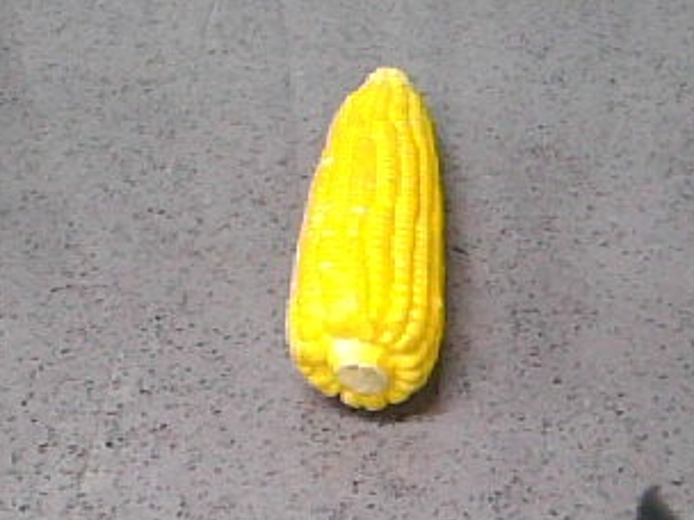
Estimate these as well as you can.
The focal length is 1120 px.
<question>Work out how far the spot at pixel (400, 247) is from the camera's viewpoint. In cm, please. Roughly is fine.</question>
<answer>roughly 37 cm</answer>
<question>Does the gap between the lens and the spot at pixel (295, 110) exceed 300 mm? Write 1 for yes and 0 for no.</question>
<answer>1</answer>
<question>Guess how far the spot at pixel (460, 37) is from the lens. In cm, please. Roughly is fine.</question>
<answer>roughly 56 cm</answer>
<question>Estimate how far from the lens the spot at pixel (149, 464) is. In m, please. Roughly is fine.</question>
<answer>roughly 0.36 m</answer>
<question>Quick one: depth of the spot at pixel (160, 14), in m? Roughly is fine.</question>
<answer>roughly 0.59 m</answer>
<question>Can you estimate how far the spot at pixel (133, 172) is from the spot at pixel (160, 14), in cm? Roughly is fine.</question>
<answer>roughly 14 cm</answer>
